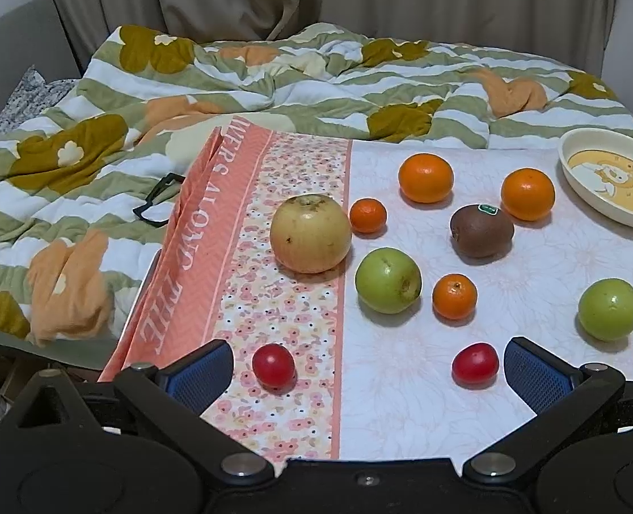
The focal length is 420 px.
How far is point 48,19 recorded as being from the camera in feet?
3.926

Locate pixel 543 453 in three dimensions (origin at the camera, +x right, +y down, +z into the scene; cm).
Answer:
(3.8, 3.5, 6.1)

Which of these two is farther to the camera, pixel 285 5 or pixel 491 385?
pixel 285 5

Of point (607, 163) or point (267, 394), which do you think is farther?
point (607, 163)

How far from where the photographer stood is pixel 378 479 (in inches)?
2.38

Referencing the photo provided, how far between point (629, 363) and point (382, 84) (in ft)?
3.124

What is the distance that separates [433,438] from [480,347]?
0.076 meters

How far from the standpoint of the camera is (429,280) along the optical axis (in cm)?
36.9

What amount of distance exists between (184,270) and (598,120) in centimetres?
104.5

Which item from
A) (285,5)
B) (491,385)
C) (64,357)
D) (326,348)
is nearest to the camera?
(491,385)

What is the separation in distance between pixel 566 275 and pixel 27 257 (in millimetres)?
908

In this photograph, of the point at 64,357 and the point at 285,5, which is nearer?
the point at 64,357

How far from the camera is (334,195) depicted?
46.4cm

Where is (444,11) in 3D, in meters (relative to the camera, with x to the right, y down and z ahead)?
(0.448, -0.910, 1.323)

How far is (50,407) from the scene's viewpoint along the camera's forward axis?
8.4 centimetres

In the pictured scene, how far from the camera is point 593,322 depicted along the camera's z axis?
28.9 centimetres

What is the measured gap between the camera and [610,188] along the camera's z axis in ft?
1.421

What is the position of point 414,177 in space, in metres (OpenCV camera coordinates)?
(0.100, -0.082, 0.424)

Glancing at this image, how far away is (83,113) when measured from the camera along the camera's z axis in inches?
38.46

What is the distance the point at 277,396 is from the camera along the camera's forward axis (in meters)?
0.306

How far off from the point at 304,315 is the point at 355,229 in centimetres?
10.6

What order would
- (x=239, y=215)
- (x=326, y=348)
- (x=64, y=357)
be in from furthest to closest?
(x=64, y=357) → (x=239, y=215) → (x=326, y=348)

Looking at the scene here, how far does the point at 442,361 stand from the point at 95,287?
0.601m
